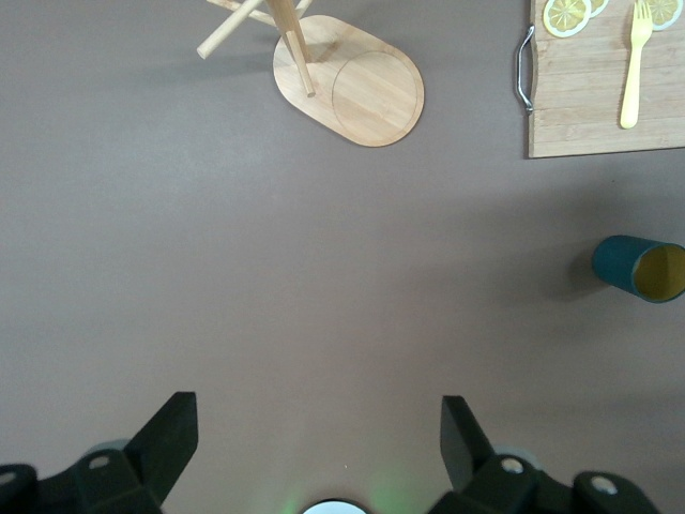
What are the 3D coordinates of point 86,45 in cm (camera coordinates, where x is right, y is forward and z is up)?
(-36.1, 57.1, 30.0)

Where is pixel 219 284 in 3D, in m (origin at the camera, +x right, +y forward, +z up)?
(-0.193, 0.636, -0.035)

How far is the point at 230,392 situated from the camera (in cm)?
66.9

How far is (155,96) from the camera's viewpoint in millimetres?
585

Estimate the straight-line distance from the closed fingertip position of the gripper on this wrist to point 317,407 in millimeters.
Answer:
541

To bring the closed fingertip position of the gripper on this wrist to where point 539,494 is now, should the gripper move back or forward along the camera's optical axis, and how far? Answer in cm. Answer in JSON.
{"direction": "back", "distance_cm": 6.6}

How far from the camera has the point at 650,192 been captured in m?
0.615

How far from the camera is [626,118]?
1.877ft

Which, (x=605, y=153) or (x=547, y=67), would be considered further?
(x=605, y=153)

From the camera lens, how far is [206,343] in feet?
2.144

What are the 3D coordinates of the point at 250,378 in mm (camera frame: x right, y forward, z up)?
(-152, 665, -188)

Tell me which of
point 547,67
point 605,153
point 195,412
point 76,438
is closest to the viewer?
point 195,412

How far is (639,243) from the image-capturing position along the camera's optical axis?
1.850ft

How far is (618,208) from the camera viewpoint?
618 mm

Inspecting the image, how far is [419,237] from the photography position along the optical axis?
2.047 feet

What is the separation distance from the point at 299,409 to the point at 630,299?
55.5cm

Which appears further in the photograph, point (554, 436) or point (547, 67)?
point (554, 436)

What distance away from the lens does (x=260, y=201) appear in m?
0.613

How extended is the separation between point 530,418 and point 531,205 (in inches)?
13.74

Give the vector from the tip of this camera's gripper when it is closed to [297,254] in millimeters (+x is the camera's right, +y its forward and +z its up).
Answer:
(-63, 464, 73)

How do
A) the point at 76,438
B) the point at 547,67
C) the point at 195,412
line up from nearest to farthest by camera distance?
the point at 195,412
the point at 547,67
the point at 76,438

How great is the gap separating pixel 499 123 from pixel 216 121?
0.406 metres

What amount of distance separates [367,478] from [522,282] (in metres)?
0.414

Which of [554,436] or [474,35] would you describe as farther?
[554,436]

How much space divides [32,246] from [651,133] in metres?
0.923

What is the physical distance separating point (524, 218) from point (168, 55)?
1.852ft

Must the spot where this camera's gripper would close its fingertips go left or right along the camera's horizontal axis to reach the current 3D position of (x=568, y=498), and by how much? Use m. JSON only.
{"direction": "right", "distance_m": 0.064}
